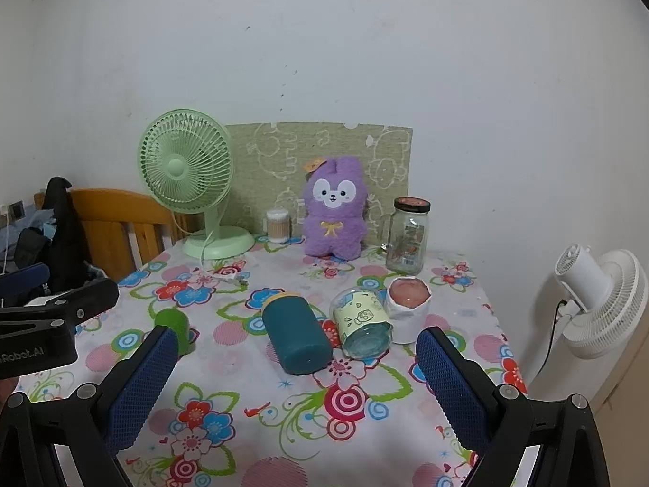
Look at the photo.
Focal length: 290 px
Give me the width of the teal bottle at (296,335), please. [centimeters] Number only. 6.4
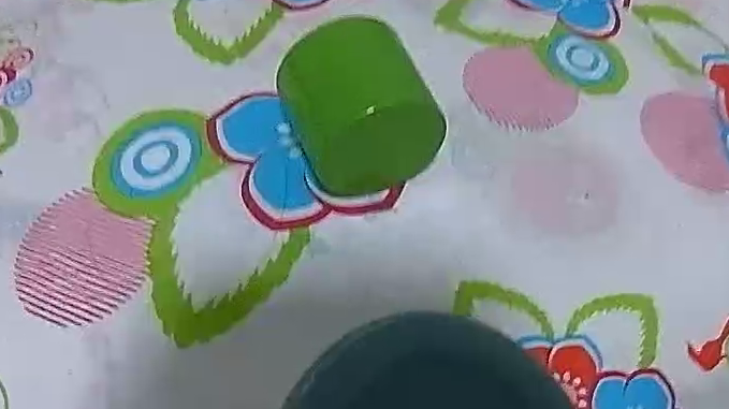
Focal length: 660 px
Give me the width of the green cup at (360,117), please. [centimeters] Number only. 4.9
